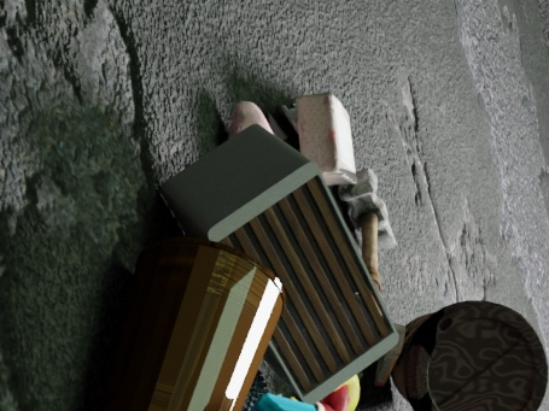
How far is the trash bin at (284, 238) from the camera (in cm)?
105.1
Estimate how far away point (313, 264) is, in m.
1.264
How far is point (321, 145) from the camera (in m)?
1.269
